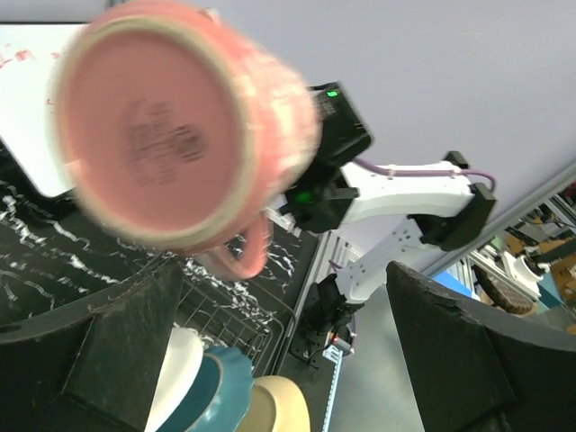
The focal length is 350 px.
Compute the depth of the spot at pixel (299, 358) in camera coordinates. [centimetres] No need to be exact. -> 69 cm
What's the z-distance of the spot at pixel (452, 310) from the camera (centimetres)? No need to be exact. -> 9 cm
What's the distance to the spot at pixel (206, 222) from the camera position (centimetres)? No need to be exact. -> 12 cm
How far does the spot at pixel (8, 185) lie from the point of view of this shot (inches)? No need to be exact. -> 24 in
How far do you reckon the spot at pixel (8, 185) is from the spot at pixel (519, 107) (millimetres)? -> 978 mm
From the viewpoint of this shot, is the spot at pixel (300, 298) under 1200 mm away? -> yes
